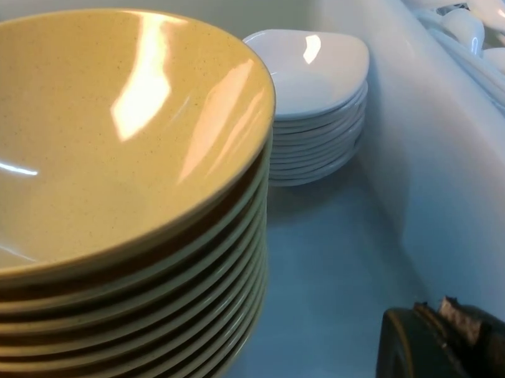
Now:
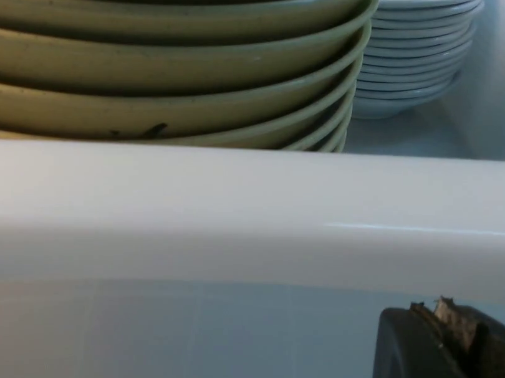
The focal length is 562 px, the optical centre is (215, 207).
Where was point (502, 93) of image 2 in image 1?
[395, 157]
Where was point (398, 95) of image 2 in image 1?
[314, 173]
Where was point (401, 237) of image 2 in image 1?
out of view
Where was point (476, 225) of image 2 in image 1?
out of view
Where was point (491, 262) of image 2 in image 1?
out of view
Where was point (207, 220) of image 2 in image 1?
out of view
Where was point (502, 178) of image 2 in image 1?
out of view
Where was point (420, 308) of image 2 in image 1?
on the gripper
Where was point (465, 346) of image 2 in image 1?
on the gripper
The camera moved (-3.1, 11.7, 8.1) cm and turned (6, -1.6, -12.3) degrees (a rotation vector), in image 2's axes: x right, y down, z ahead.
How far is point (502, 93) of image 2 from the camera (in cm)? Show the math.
In image 1: (395, 157)
Lens distortion: small
Without the rotation = (395, 157) rotated by (-6, 1.6, 12.3) degrees = (413, 257)
Parallax in y = 257 - 93 = 164 px
Pixels from centre = 257 - 207 = 50 px
Depth = (focal length * move down - pixels from centre * move ahead) / parallax = (562 * 11.7 - 50 * 8.1) / 164 = (6575.4 - 405) / 164 = 6170.4 / 164 = 37.6 cm
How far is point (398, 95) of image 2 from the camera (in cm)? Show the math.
In image 1: (314, 173)
Lens distortion: small
Without the rotation = (314, 173) rotated by (-6, 1.6, 12.3) degrees = (329, 255)
Parallax in y = 255 - 95 = 160 px
Pixels from centre = 255 - 207 = 48 px
Depth = (focal length * move down - pixels from centre * move ahead) / parallax = (562 * 11.7 - 48 * 8.1) / 160 = (6575.4 - 388.8) / 160 = 6186.6 / 160 = 38.7 cm
